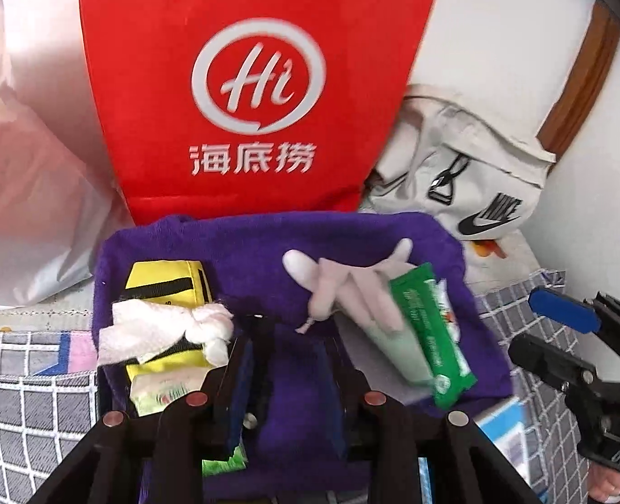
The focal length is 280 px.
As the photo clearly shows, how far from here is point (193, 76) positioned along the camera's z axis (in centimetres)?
13.7

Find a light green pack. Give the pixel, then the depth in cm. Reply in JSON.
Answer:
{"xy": [157, 391], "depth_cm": 11.4}

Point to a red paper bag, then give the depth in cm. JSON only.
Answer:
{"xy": [253, 87], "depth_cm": 15.6}

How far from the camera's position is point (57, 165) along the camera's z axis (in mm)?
137

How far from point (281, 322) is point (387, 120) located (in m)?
0.184

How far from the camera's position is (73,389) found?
0.458 feet

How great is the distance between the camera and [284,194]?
24.1 centimetres

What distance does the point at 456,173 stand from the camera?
270mm

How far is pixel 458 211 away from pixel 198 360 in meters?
0.305

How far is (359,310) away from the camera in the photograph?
21.1 centimetres

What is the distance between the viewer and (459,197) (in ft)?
0.926

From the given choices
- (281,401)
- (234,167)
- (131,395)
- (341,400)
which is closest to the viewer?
(341,400)

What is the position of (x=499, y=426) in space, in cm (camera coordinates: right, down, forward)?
(15.2, 12.8, 14.7)

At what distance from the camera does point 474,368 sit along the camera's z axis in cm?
21.7

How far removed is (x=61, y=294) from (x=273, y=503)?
0.253 meters

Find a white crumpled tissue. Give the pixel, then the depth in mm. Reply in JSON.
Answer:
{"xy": [162, 328], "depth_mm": 150}

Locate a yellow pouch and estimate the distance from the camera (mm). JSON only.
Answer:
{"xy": [166, 277], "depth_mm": 185}

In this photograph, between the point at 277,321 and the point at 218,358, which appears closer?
the point at 218,358

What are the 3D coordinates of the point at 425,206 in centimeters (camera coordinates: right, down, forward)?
(12.9, -5.2, 29.0)

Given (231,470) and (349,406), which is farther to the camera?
(231,470)

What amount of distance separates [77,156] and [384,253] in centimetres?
31.4
